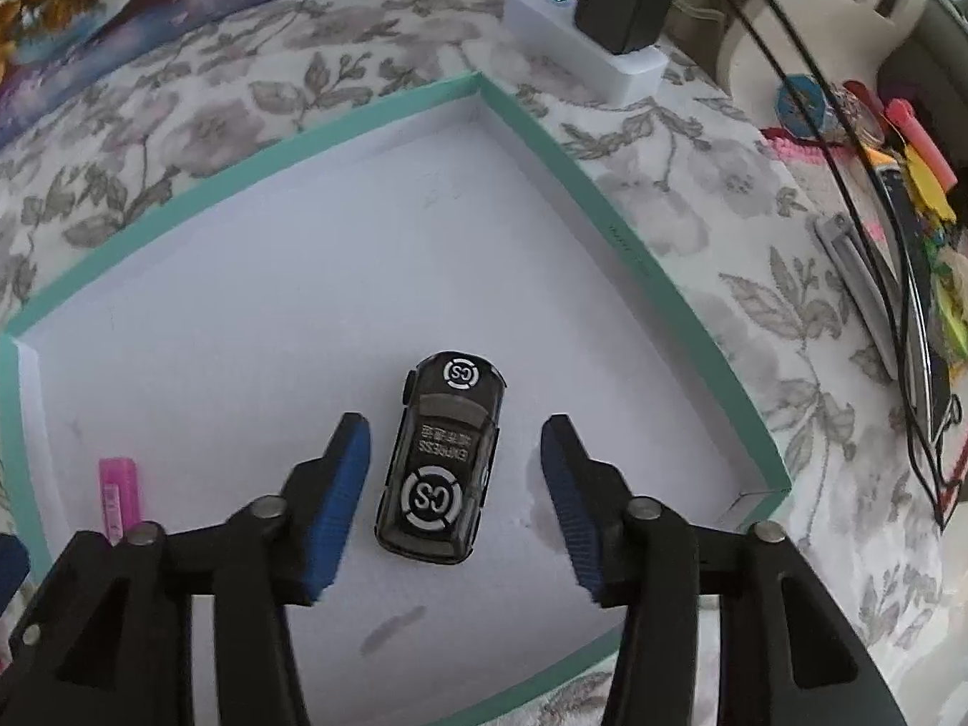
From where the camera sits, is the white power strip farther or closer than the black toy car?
farther
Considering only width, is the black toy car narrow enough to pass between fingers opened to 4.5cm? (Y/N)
Y
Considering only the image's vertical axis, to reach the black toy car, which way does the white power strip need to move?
down
